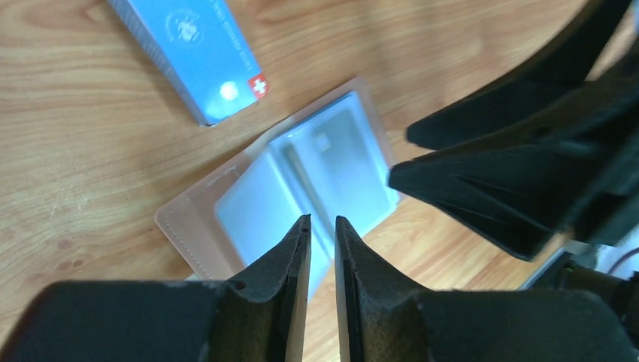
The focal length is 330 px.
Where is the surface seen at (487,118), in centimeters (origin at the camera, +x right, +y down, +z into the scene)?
(9.0, -3.7, 18.0)

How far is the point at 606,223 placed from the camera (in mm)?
131

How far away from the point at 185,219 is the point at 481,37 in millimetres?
291

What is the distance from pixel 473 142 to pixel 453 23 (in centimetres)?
17.4

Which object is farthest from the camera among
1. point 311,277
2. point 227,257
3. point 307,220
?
point 311,277

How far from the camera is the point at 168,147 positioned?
175 mm

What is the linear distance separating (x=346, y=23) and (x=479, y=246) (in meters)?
0.261

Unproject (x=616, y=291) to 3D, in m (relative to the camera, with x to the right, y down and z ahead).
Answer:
(0.345, 0.127, 0.382)

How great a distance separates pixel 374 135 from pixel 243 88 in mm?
116

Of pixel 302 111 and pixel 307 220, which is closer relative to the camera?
pixel 307 220

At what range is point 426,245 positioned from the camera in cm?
29.9

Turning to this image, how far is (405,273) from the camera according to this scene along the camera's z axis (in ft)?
0.951

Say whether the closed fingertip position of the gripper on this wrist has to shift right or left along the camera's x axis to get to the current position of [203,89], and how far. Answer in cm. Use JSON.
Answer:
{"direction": "left", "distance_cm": 5.5}

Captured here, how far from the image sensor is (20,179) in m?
0.146

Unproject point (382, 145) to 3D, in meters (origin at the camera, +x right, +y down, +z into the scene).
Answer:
(0.044, -0.030, 0.252)

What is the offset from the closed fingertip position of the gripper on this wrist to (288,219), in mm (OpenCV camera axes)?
(-23, 6, 68)

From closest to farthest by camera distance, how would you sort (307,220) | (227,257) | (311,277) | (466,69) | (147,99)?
(307,220), (147,99), (227,257), (311,277), (466,69)

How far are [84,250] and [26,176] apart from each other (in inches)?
1.69

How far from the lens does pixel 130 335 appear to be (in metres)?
0.030

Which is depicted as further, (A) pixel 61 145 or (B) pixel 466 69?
(B) pixel 466 69

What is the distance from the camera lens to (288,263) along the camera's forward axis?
0.090 meters

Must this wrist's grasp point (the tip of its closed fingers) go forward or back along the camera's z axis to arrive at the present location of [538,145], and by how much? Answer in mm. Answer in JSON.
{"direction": "back", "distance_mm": 28}

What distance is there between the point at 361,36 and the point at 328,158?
9.0cm

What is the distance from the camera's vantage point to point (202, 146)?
0.184 m

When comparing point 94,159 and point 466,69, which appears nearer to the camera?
point 94,159

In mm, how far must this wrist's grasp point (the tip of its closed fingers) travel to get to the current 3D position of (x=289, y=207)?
70

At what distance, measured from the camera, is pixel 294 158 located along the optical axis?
0.210m
